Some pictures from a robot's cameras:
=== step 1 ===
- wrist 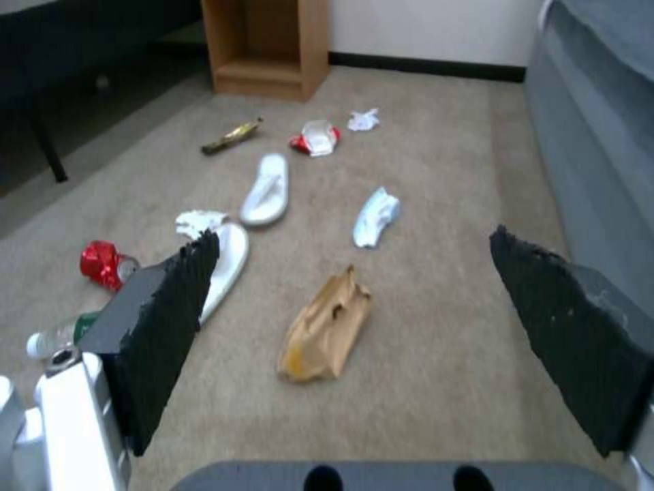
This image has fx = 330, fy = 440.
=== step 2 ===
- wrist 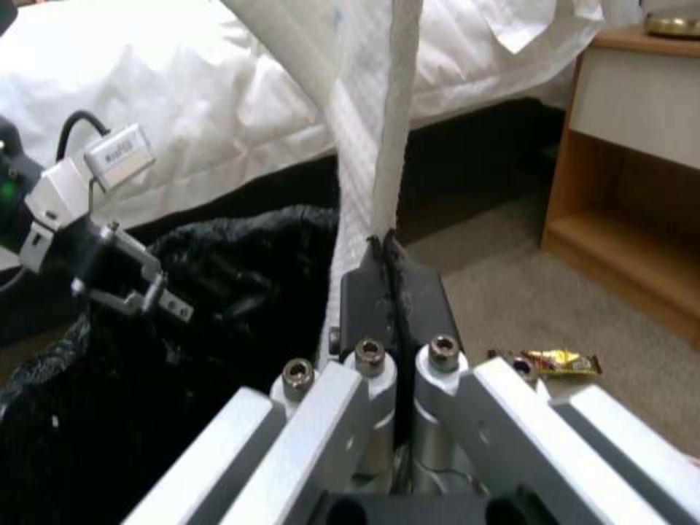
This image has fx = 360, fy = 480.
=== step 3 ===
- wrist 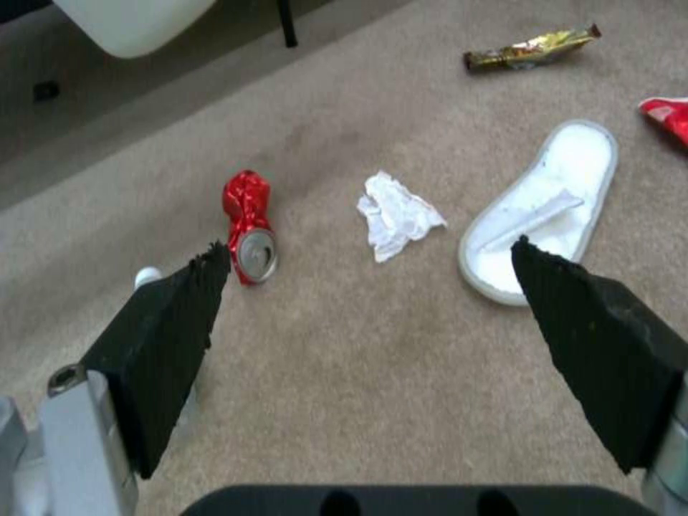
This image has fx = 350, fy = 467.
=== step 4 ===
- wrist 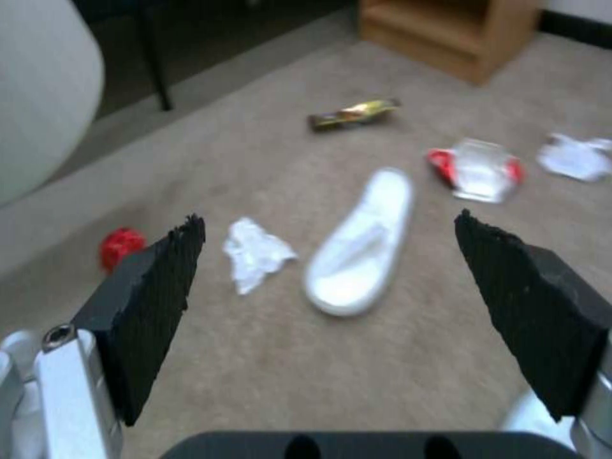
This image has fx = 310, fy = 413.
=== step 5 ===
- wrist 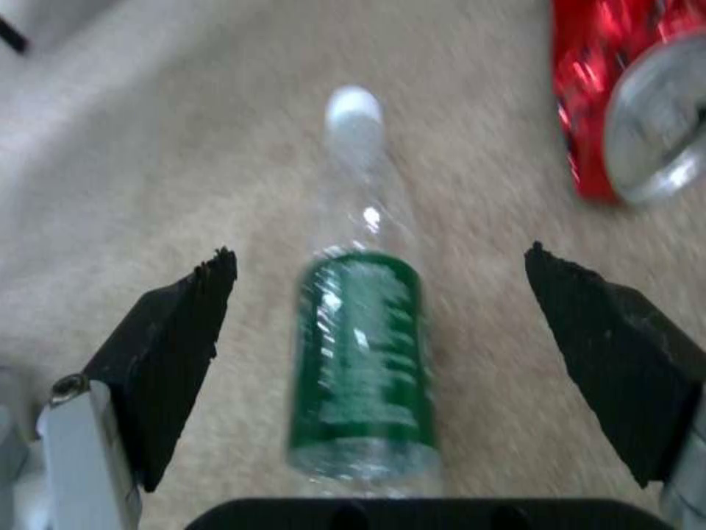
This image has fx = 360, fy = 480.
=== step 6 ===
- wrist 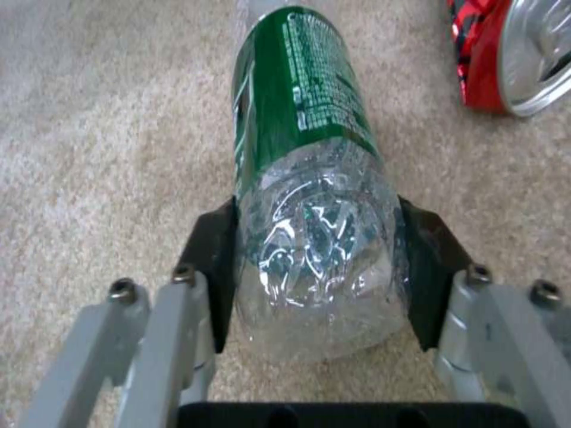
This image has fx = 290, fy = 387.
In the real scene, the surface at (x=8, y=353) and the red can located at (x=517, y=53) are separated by 27.5 centimeters, point to point.
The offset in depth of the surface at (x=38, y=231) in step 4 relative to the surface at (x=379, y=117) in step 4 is -16.0 centimeters.
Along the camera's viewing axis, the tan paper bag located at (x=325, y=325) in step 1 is 51.9 centimeters out.
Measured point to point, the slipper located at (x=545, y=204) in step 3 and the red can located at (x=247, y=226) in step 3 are 34.9 centimeters apart.
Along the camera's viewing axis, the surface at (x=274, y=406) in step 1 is 48.6 centimeters out.
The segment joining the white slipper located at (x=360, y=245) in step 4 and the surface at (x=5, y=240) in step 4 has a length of 62.3 centimeters.
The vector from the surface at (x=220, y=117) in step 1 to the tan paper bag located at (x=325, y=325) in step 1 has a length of 89.2 centimeters.
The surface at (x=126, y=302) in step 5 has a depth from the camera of 25.5 centimeters.
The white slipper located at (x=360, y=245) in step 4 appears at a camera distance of 45.8 centimeters.
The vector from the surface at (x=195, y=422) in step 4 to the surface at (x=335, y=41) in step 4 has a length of 91.7 centimeters.
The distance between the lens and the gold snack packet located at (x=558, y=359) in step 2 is 72.8 centimeters.
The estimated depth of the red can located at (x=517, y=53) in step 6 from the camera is 10.9 centimeters.
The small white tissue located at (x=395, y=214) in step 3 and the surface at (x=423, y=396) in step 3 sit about 18.1 centimeters from each other.
